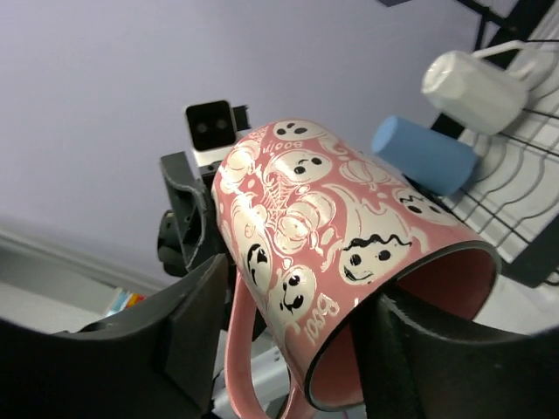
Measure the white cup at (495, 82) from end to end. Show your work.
Actual size ≈ 11.6 cm
Edge pixels: (452, 51), (526, 104)
Size in pixels = √((526 - 452)² + (104 - 51)²) = 91 px
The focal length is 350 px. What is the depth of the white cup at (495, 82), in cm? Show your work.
Distance from the camera = focal length × actual size / size in pixels = 350 × 11.6 / 91 = 44.6 cm
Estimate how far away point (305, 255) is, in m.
0.12
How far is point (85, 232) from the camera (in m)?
0.70
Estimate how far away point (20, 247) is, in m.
0.70
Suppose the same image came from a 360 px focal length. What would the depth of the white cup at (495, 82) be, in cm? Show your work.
Distance from the camera = focal length × actual size / size in pixels = 360 × 11.6 / 91 = 45.9 cm
